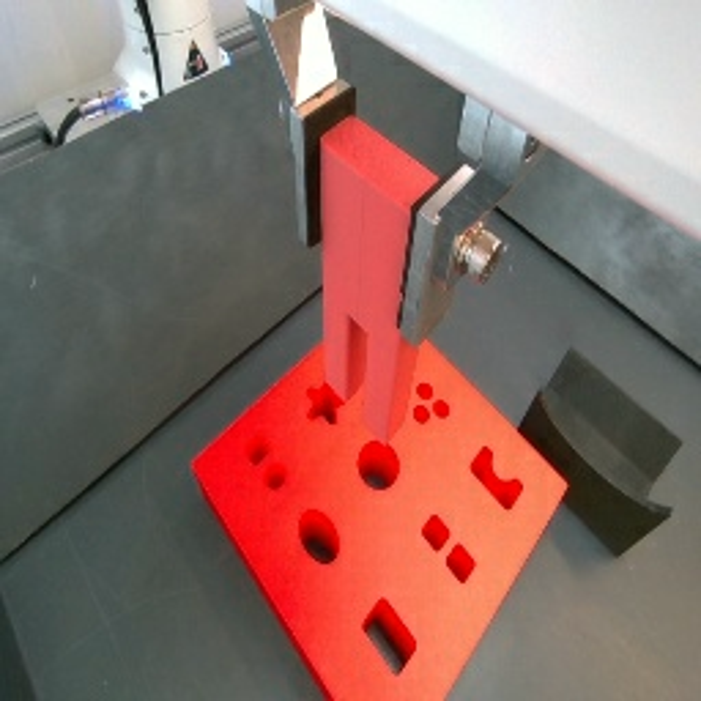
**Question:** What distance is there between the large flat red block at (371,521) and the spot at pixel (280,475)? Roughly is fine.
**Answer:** 83 mm.

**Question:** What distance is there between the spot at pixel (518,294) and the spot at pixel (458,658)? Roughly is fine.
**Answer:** 351 mm.

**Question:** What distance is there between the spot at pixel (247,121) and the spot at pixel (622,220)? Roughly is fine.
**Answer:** 435 mm.

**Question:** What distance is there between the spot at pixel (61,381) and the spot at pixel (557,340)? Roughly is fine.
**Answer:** 514 mm.

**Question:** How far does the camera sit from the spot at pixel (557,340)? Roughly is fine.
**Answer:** 504 mm.

